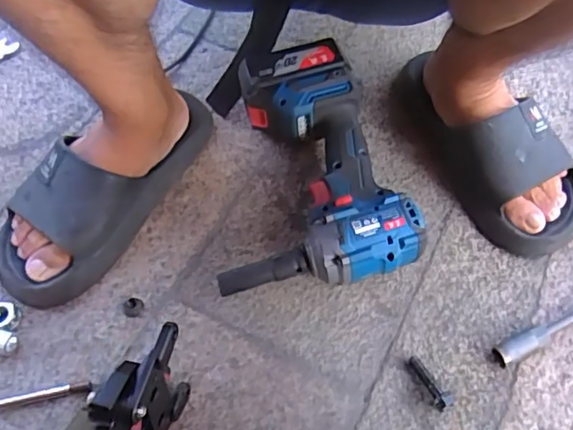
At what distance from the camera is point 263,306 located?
0.516 m

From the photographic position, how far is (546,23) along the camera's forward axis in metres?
0.347

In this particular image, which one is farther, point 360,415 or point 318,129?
point 318,129

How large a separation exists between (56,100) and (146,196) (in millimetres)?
188

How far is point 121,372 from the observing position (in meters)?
0.390

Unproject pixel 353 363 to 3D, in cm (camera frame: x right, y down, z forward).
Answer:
(5.8, 12.7, 48.7)

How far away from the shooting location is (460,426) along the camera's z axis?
45.3 centimetres

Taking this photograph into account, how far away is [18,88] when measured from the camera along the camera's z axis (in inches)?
26.09

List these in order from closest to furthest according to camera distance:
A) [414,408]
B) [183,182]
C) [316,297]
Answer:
1. [414,408]
2. [316,297]
3. [183,182]

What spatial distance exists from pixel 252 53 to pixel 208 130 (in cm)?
10.3

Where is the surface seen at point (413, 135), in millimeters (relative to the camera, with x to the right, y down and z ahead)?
(137, -86, 596)

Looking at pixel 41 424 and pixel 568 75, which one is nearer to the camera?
pixel 41 424

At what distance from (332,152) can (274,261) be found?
0.406 feet

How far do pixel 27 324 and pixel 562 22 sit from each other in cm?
49.1

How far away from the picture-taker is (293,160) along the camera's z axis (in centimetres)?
58.9

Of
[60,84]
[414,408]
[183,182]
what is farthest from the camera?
[60,84]

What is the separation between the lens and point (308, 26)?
685mm

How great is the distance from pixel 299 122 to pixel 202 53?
196 mm

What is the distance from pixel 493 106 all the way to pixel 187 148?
1.026 feet

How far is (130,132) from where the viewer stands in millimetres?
519

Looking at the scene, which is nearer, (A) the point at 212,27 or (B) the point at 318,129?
(B) the point at 318,129

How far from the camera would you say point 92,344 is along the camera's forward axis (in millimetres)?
507

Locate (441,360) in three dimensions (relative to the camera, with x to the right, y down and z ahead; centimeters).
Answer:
(13.3, 12.4, 48.0)
